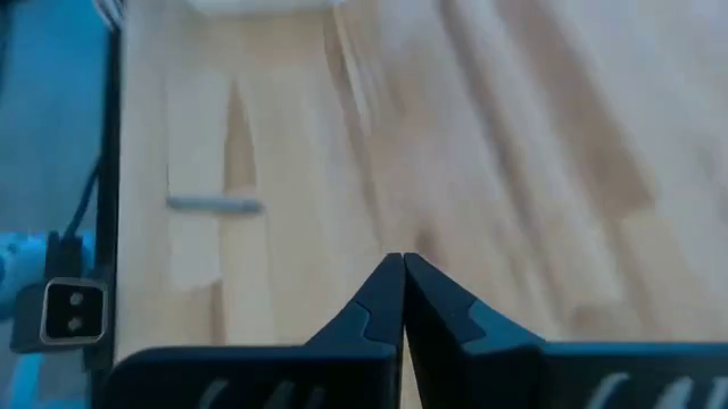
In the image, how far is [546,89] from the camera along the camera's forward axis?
10.30 inches

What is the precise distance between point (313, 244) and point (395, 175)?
77 mm

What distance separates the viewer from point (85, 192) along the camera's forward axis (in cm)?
31.4

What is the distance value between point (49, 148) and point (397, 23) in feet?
1.111

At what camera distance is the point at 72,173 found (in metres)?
0.324

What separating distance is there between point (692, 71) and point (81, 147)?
48.8 cm

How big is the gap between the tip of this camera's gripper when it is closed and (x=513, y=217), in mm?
157

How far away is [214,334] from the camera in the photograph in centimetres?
26.4

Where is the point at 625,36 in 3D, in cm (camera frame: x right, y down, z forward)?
(18.1, -12.0, 26.0)

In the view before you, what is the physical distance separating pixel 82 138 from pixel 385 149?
11.19 inches

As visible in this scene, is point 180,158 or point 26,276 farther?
point 180,158

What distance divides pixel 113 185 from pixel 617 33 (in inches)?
16.37

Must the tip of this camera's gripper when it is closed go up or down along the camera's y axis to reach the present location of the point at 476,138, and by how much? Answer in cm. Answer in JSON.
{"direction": "up", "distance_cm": 6.6}

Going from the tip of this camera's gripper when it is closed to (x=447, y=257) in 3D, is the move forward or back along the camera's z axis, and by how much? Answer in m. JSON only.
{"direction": "forward", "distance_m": 0.135}

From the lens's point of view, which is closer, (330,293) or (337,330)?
(337,330)

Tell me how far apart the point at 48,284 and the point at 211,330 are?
0.109 meters

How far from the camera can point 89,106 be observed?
0.347 metres

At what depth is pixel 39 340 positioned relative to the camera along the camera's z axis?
0.754 feet

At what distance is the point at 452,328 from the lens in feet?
0.206

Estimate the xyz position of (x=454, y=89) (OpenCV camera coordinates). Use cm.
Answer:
(6.3, -8.7, 27.7)

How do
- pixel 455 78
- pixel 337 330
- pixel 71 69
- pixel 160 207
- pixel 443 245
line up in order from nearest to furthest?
pixel 337 330 < pixel 443 245 < pixel 455 78 < pixel 160 207 < pixel 71 69

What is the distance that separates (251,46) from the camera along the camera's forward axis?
1.086ft

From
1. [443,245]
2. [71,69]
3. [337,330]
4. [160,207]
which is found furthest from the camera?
[71,69]

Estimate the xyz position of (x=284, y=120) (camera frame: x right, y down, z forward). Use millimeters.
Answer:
(-70, -68, 301)

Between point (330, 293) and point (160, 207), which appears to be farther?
point (160, 207)

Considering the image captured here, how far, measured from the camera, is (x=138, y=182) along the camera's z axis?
31.6cm

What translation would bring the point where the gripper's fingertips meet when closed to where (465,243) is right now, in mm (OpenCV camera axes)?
(52, 7, 135)
